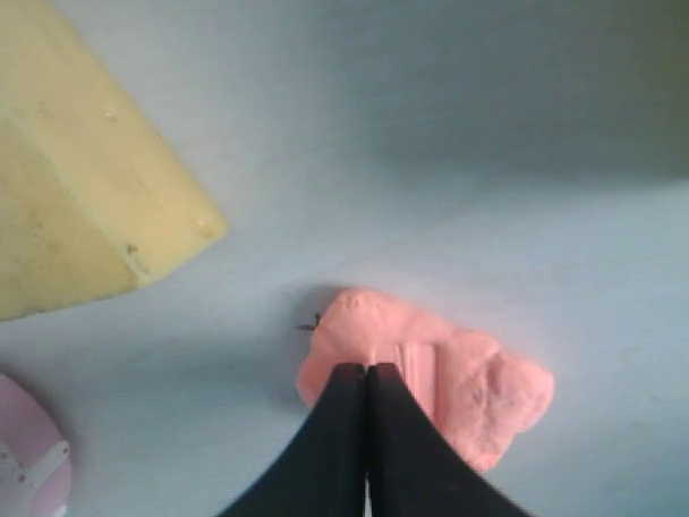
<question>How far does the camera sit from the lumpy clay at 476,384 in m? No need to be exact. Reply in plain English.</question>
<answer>It's 0.13 m away.</answer>
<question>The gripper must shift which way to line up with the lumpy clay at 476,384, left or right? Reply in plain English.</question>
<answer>It's right for the lumpy clay at 476,384.</answer>
